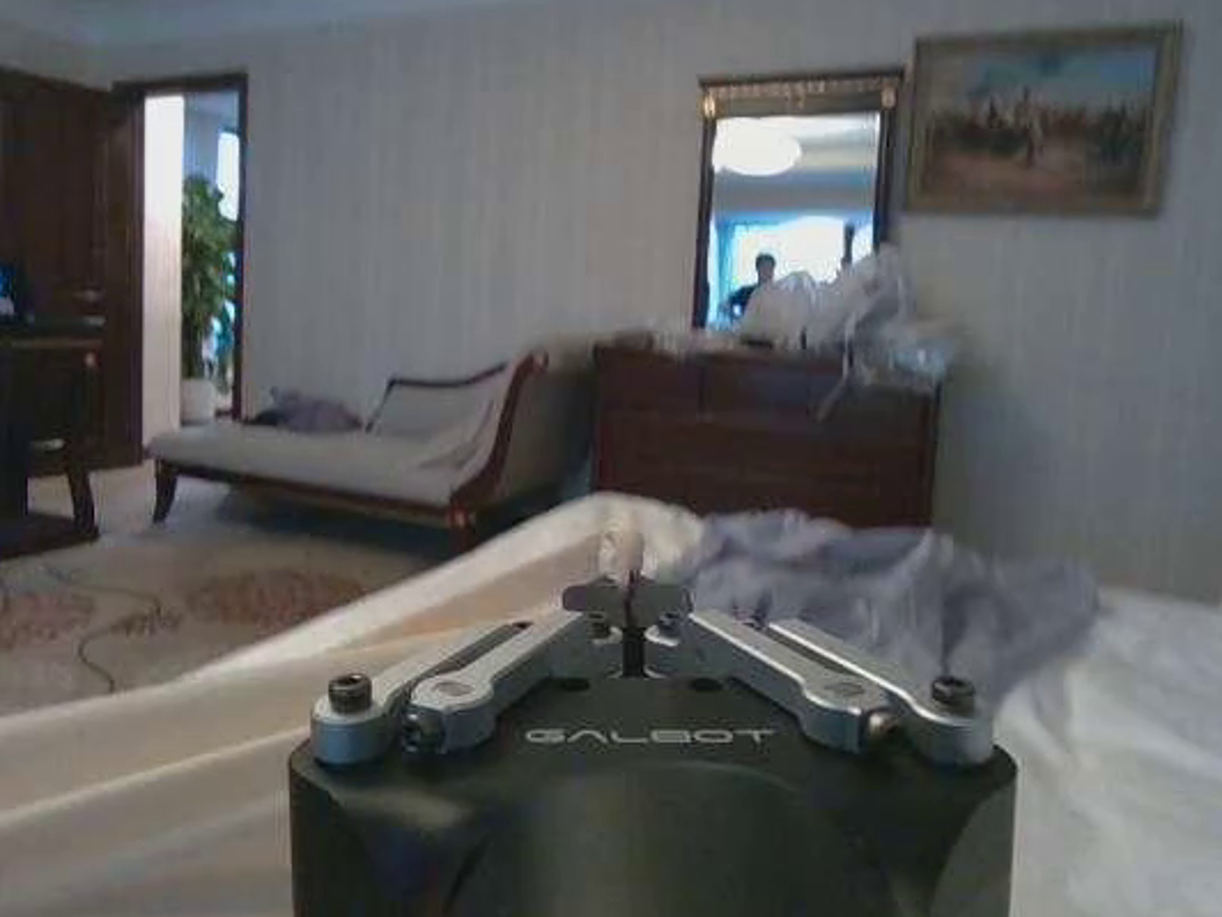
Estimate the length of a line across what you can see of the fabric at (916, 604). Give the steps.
Actual size: about 46.9 cm
Edge pixels: (690, 552), (1070, 641)
Apparent size = sqrt((1070 - 690)^2 + (641 - 552)^2) = 390 px
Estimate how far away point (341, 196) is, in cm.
421.7
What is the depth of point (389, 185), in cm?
409.9
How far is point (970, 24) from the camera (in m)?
3.086
